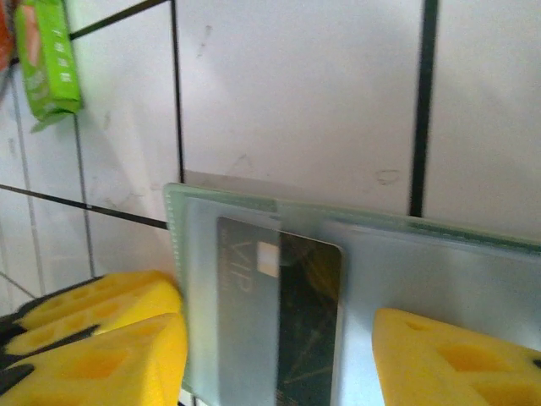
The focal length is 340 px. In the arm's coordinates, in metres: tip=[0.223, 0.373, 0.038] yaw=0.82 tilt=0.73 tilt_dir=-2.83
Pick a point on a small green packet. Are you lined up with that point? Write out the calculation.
Small green packet: at (49, 59)
Going straight down, the gripper lands at: (322, 300)
Error right in the image: about -0.159 m
Error up in the image: about 0.105 m
Image right, in the arm's axes = (cos(yaw), sin(yaw)) = (cos(0.82), sin(0.82)) = (0.682, 0.731)
Image up, in the arm's axes = (-sin(yaw), cos(yaw)) = (-0.731, 0.682)
Move = error right * image right + error up * image up = -0.159 * (0.682, 0.731) + 0.105 * (-0.731, 0.682) = (-0.185, -0.045) m
Target = tip + move = (0.223, 0.373) + (-0.185, -0.045) = (0.038, 0.328) m
Length of the move = sqrt((-0.185)^2 + (-0.045)^2) = 0.190 m
Lined up (within 0.02 m)? 0.190 >= 0.02, so no
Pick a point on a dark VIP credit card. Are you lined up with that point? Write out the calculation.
Dark VIP credit card: at (287, 313)
Going straight down, the gripper lands at: (322, 300)
Error right in the image: about -0.014 m
Error up in the image: about -0.009 m
Image right, in the arm's axes = (cos(yaw), sin(yaw)) = (cos(0.82), sin(0.82)) = (0.682, 0.731)
Image up, in the arm's axes = (-sin(yaw), cos(yaw)) = (-0.731, 0.682)
Move = error right * image right + error up * image up = -0.014 * (0.682, 0.731) + (-0.009) * (-0.731, 0.682) = (-0.003, -0.016) m
Target = tip + move = (0.223, 0.373) + (-0.003, -0.016) = (0.220, 0.357) m
Length of the move = sqrt((-0.003)^2 + (-0.016)^2) = 0.016 m
Lined up (within 0.02 m)? 0.016 < 0.02, so yes
